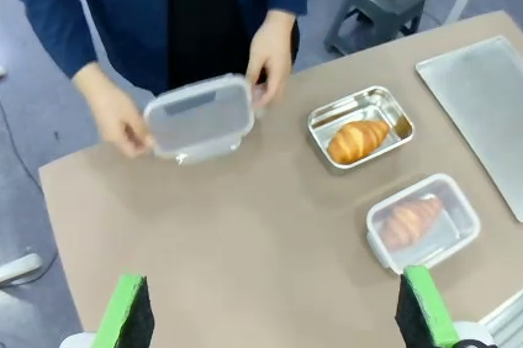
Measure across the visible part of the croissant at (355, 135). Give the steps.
Real span: about 6.5 cm
Edges: (349, 122), (365, 154)
Span in pixels = sqrt((365 - 349)^2 + (154 - 122)^2) = 36 px
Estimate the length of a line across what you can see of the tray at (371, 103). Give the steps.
Real span: about 12.7 cm
Edges: (345, 96), (375, 157)
Span in pixels = sqrt((375 - 345)^2 + (157 - 96)^2) = 68 px
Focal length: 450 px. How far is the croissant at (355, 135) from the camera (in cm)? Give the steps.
Depth = focal length * real span / span in pixels = 450 * 6.5 / 36 = 81.2 cm
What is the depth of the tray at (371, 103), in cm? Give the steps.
Depth = focal length * real span / span in pixels = 450 * 12.7 / 68 = 84.0 cm
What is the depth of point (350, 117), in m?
0.864
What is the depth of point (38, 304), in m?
1.473
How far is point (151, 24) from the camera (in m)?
0.738
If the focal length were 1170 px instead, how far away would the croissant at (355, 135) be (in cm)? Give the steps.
Depth = focal length * real span / span in pixels = 1170 * 6.5 / 36 = 211.2 cm
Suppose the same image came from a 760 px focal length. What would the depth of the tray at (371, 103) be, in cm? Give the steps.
Depth = focal length * real span / span in pixels = 760 * 12.7 / 68 = 141.9 cm
